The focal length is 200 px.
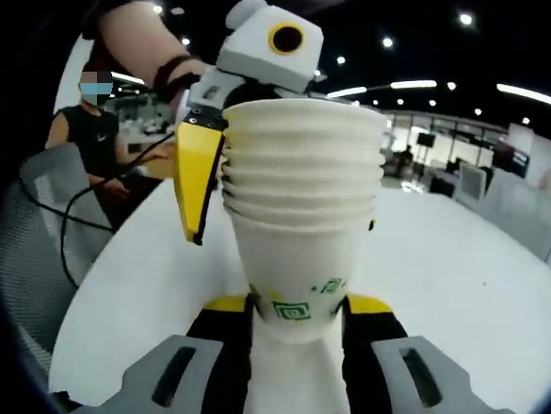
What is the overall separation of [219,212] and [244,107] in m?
0.316

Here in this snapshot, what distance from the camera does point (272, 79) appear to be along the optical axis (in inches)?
5.32

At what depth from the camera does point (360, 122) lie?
0.056 meters

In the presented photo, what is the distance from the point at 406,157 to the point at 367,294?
18.902ft

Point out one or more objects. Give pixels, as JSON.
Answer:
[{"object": "mesh chair", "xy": [31, 250]}, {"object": "seated person", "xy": [97, 127]}]

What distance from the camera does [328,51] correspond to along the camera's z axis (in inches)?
132.50

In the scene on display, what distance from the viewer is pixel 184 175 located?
0.088 meters

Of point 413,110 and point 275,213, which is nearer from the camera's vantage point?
point 275,213

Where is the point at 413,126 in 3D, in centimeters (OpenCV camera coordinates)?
(384.2, -230.7, 437.3)

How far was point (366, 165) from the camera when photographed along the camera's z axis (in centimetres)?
6.5

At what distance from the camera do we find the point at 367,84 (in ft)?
14.450

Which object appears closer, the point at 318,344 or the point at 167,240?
the point at 318,344

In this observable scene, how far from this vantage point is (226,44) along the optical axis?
0.339 feet

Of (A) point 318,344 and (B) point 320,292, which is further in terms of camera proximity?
(A) point 318,344

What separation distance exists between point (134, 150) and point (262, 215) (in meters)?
2.155

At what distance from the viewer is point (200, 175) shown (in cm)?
9.0

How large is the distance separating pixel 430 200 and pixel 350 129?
843 millimetres

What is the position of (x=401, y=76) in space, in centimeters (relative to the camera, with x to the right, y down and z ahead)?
(285.9, -308.3, 325.2)
